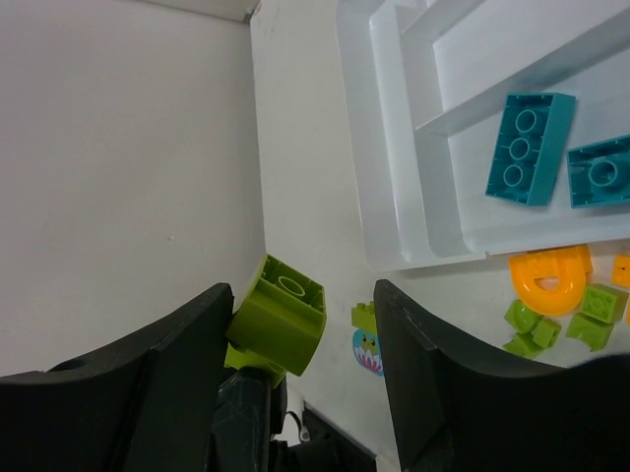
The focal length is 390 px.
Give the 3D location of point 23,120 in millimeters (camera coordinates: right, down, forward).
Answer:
(-494, -199, 647)

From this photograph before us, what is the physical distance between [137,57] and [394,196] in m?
0.632

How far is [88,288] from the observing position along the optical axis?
0.674m

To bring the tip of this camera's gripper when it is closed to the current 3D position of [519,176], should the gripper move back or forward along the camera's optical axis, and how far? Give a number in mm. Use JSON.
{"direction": "forward", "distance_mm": 91}

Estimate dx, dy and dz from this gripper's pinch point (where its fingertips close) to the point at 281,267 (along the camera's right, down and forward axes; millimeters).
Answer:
(-10, -7, 17)

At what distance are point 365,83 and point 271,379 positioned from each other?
1.026 feet

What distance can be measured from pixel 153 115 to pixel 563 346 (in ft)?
2.469

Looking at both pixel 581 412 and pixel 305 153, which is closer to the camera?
pixel 581 412

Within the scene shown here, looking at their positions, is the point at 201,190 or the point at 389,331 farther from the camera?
the point at 201,190

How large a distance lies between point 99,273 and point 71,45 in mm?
412

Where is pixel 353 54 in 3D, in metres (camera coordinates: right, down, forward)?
(0.036, -0.182, 0.382)

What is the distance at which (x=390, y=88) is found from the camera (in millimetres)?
374

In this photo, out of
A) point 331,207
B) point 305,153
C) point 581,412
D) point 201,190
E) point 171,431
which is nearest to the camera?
point 581,412

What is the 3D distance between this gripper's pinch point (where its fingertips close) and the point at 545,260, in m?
0.172

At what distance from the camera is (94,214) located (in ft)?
2.250

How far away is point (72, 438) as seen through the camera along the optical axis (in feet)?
0.184

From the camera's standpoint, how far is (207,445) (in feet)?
0.371

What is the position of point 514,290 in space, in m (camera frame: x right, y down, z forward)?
(0.137, 0.036, 0.267)

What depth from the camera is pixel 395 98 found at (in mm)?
368

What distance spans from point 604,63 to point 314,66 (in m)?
0.378

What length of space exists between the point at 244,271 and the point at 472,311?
0.570 m

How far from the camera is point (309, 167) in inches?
21.67

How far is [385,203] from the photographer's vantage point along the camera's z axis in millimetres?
372

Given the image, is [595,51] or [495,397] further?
[595,51]

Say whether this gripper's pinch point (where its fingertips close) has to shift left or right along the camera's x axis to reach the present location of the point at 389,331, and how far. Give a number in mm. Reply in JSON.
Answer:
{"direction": "right", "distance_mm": 27}

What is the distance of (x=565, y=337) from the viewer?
0.237 metres

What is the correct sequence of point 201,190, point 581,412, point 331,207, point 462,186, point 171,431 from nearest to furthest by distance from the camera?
point 581,412, point 171,431, point 462,186, point 331,207, point 201,190
